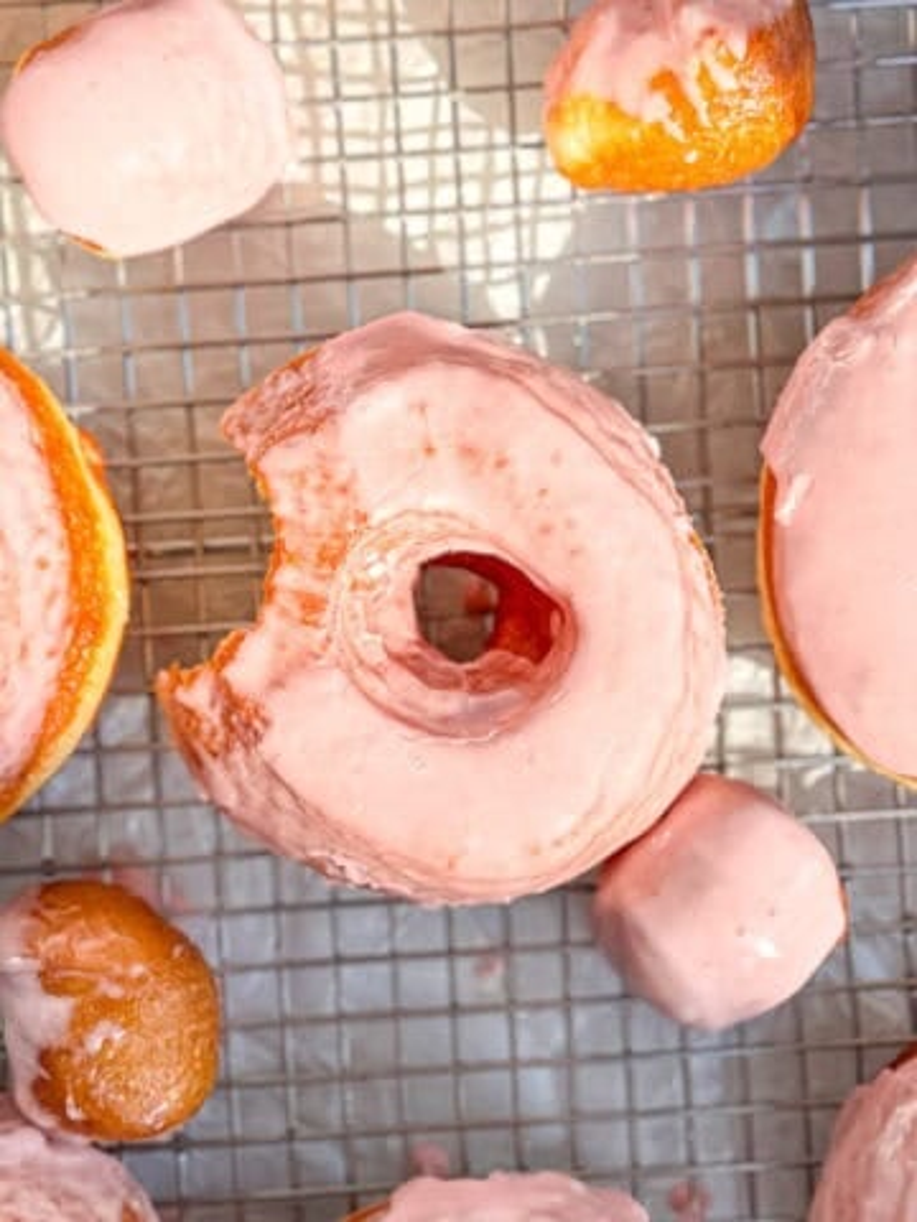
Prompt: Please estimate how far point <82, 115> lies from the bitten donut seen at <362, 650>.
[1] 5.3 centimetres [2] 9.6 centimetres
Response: [2]

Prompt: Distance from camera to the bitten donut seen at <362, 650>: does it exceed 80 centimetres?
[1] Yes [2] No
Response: [2]

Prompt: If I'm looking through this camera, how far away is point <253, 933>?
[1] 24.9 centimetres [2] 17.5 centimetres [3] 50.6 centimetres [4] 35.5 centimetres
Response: [3]

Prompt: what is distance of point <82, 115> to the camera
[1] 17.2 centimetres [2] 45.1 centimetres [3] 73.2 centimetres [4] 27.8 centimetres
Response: [2]

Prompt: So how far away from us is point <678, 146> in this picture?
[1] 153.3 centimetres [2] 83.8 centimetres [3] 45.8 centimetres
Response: [3]

